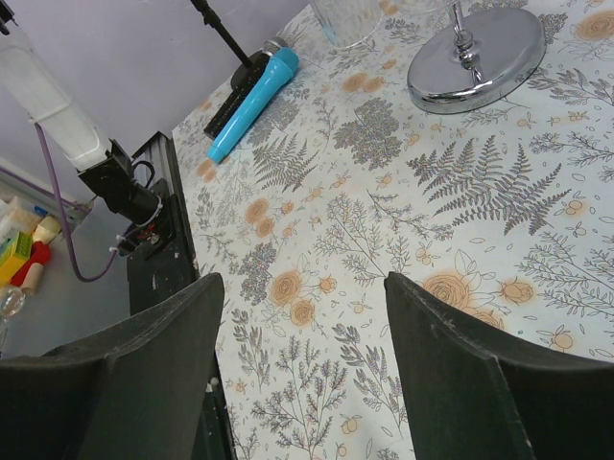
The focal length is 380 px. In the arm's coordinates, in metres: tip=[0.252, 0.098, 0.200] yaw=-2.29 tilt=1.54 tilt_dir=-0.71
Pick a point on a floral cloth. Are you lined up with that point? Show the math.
Floral cloth: at (350, 186)
Going straight down, the gripper lands at: (440, 395)
Error right in the picture ≈ -0.053 m
Error up in the picture ≈ 0.241 m
Picture right, in the arm's axes = (cos(yaw), sin(yaw)) = (cos(-2.29), sin(-2.29)) = (-0.659, -0.752)
Picture up, in the arm's axes = (-sin(yaw), cos(yaw)) = (0.752, -0.659)
Move = error right · picture right + error up · picture up = -0.053 · (-0.659, -0.752) + 0.241 · (0.752, -0.659) = (0.216, -0.119) m
New position = tip + move = (0.252, 0.098) + (0.216, -0.119) = (0.468, -0.021) m
Length of the move = √(0.216² + (-0.119)²) = 0.247 m
Lined up (within 0.02 m)? 0.247 ≥ 0.02, so no
